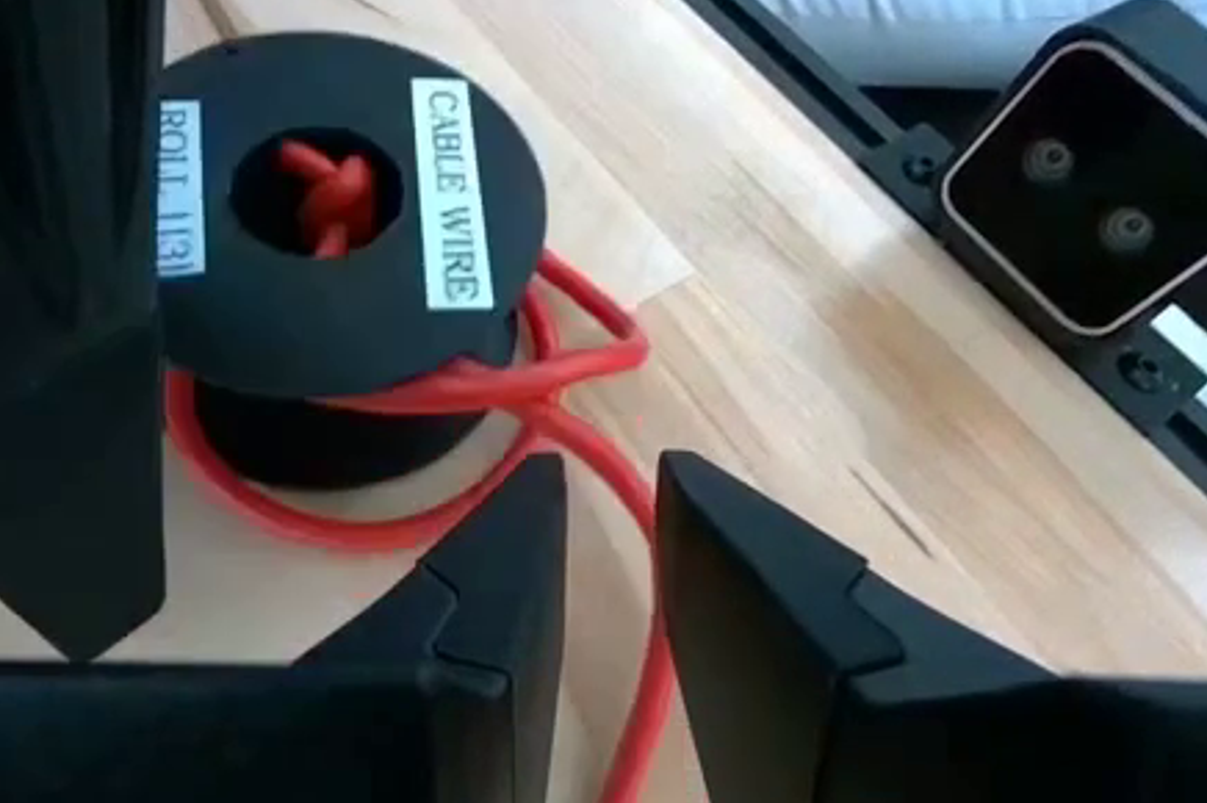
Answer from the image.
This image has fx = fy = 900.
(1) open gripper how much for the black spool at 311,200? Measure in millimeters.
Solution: 49mm
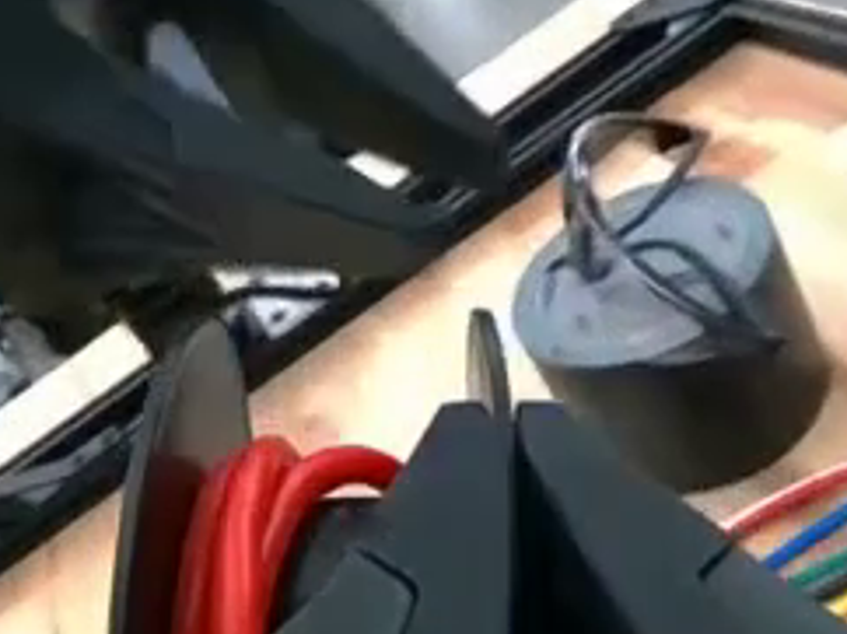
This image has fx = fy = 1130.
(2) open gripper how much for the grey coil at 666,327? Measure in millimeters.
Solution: 101mm
